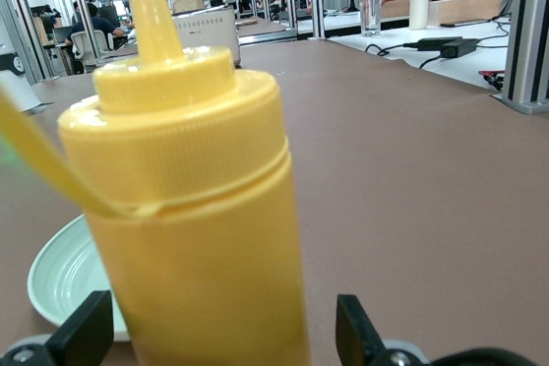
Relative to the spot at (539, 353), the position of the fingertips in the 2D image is higher.
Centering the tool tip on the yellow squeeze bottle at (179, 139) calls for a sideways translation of 0.6 centimeters left.
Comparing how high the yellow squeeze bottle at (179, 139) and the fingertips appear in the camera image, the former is higher.
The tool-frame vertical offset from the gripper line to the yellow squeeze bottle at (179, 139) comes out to 7.4 centimeters up.
